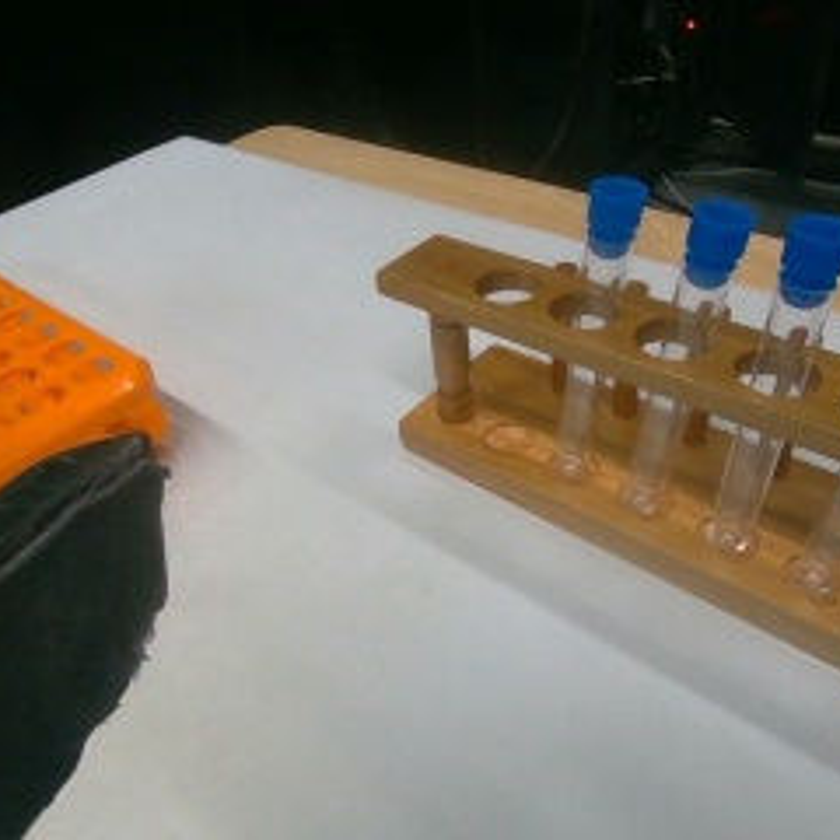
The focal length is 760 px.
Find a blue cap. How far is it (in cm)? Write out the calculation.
Location: (617, 194)
Edge pixels: (617, 176), (617, 253)
Apparent size = 253 - 176 = 77 px
True size ≈ 2.2 cm
Depth = focal length × true size / apparent size = 760 × 2.2 / 77 = 21.7 cm
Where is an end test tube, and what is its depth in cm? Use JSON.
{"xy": [824, 236], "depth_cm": 18.4}
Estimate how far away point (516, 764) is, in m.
0.218
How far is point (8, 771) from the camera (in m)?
0.063
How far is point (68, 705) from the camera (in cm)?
7.1
